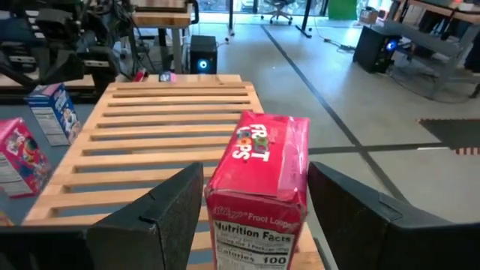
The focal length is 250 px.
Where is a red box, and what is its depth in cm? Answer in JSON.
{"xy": [24, 161], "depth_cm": 41.3}
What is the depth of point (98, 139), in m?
0.327
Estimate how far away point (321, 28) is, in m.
4.618
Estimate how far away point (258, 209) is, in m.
0.094
